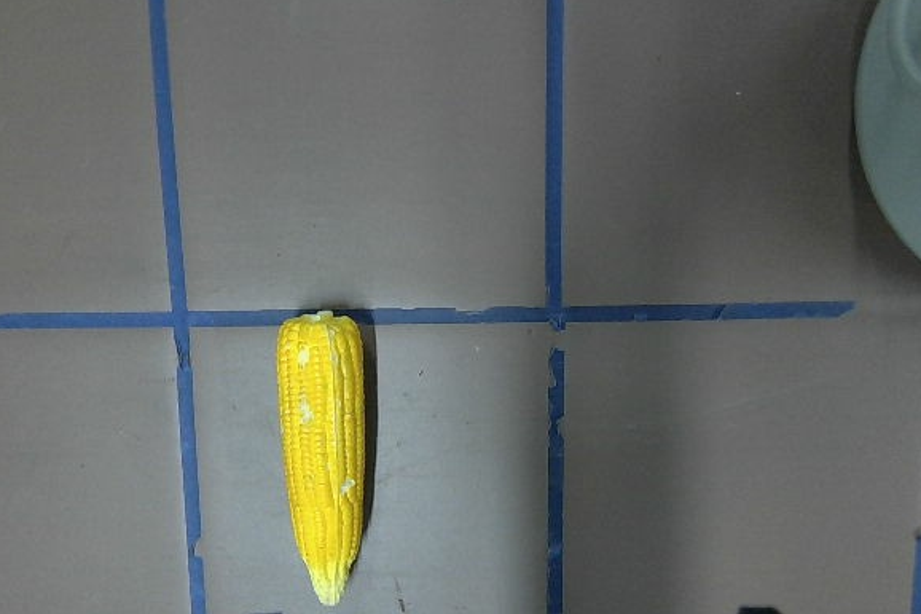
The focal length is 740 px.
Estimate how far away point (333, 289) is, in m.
0.467
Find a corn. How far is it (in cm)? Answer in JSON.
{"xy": [321, 380], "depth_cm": 42.7}
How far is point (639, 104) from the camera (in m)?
0.443
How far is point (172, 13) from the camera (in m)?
0.443
